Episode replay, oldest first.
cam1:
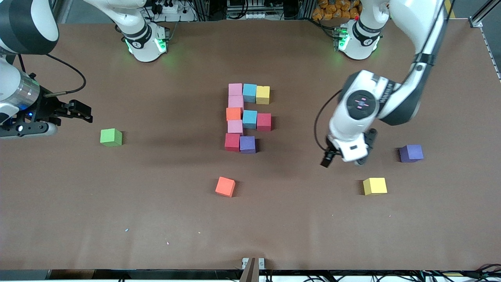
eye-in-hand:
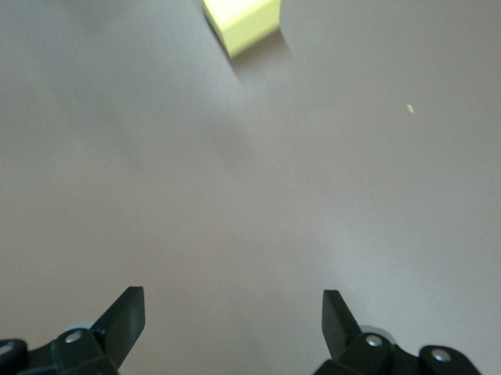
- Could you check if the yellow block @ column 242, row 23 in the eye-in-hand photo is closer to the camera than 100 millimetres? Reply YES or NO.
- NO
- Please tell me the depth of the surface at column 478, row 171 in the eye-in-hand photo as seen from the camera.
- ~313 millimetres
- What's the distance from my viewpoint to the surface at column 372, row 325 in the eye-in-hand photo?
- ~327 millimetres
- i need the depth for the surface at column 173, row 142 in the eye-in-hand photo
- ~322 millimetres
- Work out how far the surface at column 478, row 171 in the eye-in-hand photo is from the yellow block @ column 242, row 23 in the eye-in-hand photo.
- ~279 millimetres
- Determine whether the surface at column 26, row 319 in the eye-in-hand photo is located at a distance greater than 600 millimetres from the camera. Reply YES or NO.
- NO
